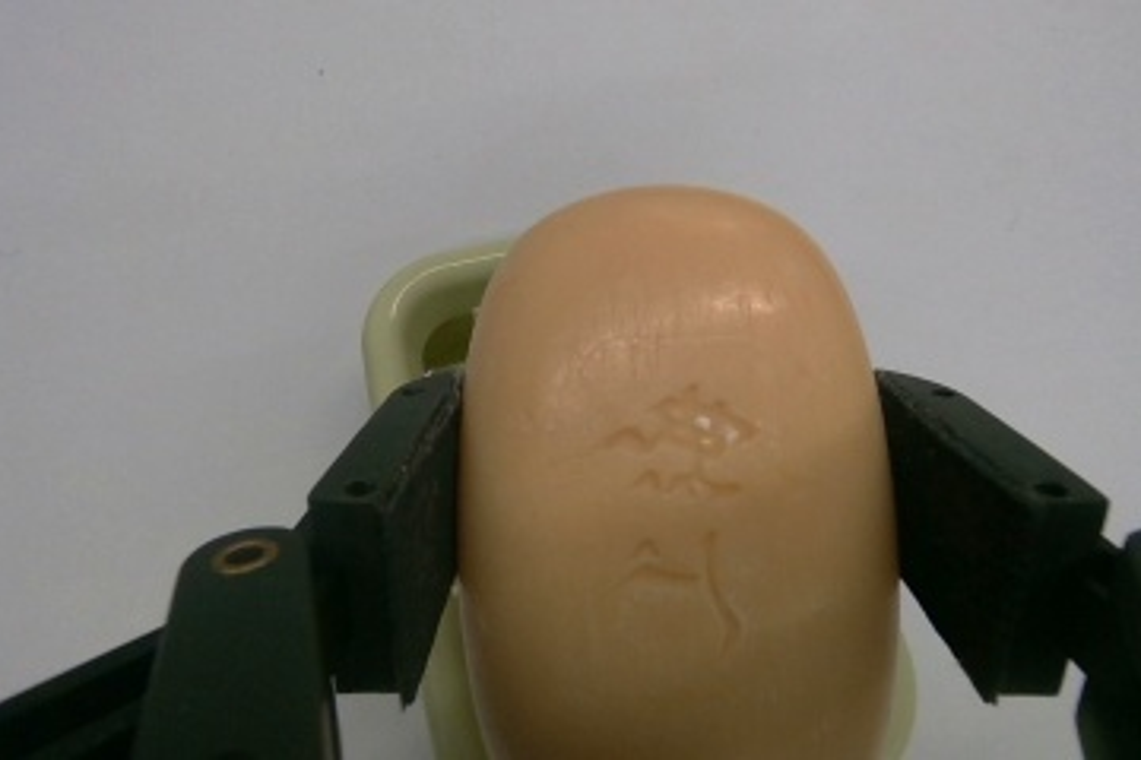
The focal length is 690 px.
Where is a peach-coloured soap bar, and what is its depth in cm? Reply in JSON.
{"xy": [683, 574], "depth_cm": 7.3}
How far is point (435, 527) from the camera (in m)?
0.079
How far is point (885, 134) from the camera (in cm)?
21.1
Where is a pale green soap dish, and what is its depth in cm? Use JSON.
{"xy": [419, 315], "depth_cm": 14.8}
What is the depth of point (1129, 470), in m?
0.172
